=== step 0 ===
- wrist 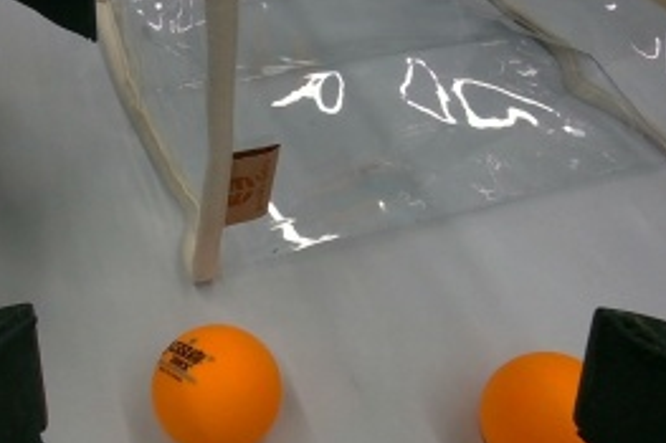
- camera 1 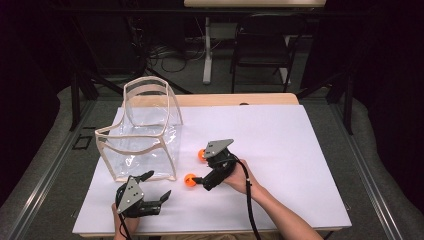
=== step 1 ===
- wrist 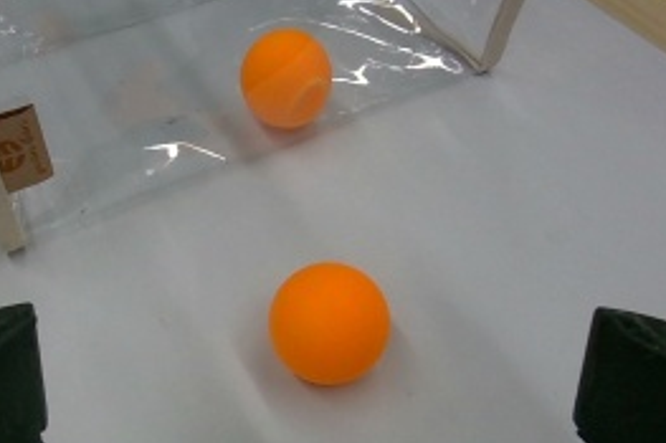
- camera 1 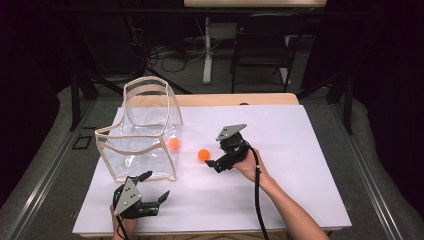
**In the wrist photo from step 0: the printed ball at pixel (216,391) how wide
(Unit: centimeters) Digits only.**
3.7

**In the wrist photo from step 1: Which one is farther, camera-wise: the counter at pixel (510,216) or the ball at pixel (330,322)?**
counter

